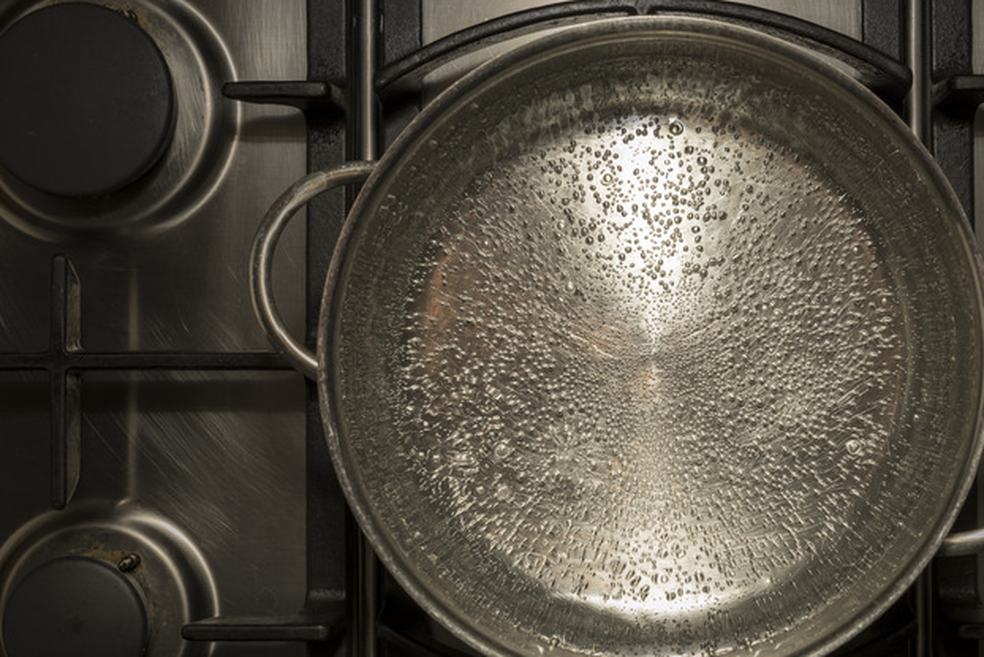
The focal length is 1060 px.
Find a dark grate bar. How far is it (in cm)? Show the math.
Position in the image: (269, 627)
Edges: (181, 632), (342, 622)
Span in the image = √((342 − 181)² + (632 − 622)²) = 161 px
Actual span ≈ 6.5 cm
Depth = focal length × actual span / span in the image = 1060 × 6.5 / 161 = 42.8 cm
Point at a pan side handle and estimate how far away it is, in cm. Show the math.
Position in the image: (269, 244)
Edges: (271, 342), (314, 173)
Span in the image = √((314 − 271)² + (342 − 173)²) = 174 px
Actual span ≈ 6.7 cm
Depth = focal length × actual span / span in the image = 1060 × 6.7 / 174 = 40.8 cm
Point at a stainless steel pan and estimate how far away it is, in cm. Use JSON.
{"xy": [652, 360], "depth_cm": 45.4}
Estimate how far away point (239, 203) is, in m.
0.469
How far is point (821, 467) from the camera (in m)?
0.457
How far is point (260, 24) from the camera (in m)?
0.469
